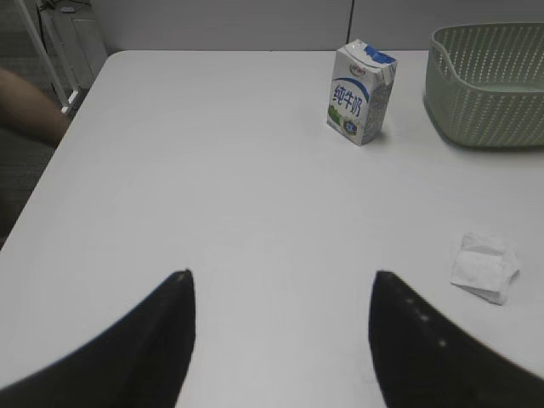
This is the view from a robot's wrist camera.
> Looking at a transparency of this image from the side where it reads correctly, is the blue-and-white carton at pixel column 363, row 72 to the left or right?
right
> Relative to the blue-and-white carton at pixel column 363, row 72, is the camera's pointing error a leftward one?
yes
